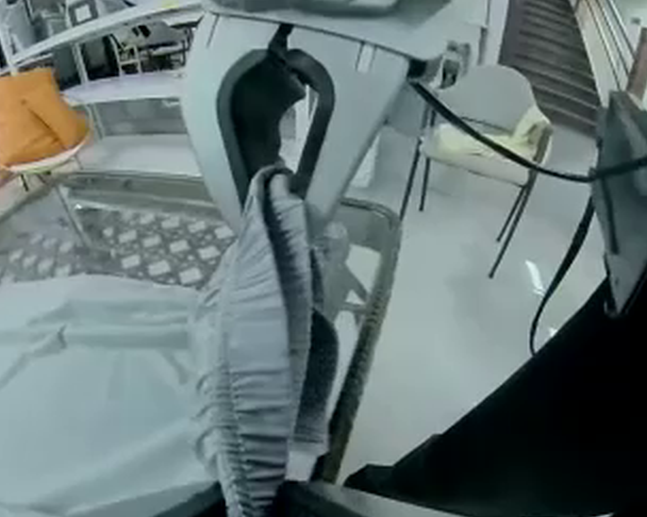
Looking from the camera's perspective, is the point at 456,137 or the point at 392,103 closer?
the point at 392,103

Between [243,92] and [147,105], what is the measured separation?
2.761 metres

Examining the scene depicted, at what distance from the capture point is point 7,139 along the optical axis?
107.8 centimetres

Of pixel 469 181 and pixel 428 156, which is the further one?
pixel 469 181

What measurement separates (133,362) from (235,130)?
0.187 meters

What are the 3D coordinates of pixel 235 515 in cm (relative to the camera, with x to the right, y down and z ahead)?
(-2.2, 7.1, 6.8)

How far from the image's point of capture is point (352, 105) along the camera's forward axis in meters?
0.132

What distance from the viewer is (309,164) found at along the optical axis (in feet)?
0.463

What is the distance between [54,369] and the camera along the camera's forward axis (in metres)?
0.189

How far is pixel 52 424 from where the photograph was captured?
155mm

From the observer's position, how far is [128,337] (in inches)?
8.73

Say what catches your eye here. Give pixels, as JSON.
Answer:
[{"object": "ribbed waistband", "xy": [258, 362]}]

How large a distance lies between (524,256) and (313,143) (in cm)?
178.5

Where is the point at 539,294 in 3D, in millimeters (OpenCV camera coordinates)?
(994, 129, 1394)

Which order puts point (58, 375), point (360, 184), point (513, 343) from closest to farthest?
point (58, 375) < point (513, 343) < point (360, 184)

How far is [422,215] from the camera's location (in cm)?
178.5

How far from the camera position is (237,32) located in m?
0.132

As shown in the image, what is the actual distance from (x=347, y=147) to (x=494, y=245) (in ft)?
5.667
